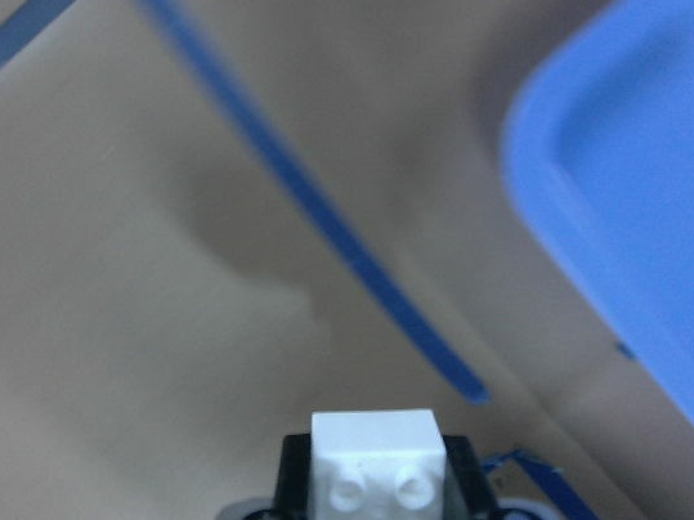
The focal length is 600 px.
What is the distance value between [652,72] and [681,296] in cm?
8.7

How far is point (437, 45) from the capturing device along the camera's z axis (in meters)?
0.209

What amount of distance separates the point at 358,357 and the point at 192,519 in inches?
3.79

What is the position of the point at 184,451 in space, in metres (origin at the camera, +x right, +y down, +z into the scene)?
(-0.064, 0.076, 0.237)

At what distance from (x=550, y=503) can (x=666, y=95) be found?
0.168m

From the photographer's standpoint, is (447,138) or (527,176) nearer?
(527,176)

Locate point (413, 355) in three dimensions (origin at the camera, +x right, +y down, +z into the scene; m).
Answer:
(0.026, 0.038, 0.235)

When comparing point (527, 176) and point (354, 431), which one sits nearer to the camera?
point (354, 431)

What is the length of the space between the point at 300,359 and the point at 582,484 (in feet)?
0.428

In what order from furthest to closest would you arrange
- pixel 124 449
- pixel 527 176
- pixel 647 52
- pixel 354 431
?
pixel 124 449, pixel 647 52, pixel 527 176, pixel 354 431

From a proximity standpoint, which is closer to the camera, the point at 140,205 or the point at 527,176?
the point at 527,176

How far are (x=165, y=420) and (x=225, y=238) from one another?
0.252 ft

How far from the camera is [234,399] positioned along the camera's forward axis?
0.234 metres

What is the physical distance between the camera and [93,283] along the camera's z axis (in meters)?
0.221

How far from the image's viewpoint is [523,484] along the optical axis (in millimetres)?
250

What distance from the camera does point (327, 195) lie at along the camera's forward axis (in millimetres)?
219

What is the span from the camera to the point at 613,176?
0.222m

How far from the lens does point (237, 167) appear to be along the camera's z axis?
0.215 m

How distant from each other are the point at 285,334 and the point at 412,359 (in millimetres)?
51

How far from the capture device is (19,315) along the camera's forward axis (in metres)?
0.221

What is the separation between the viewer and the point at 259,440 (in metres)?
0.238

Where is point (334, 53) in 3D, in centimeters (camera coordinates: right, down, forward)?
(-0.5, -7.3, 20.9)

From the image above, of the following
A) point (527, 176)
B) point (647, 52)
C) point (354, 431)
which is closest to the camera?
point (354, 431)
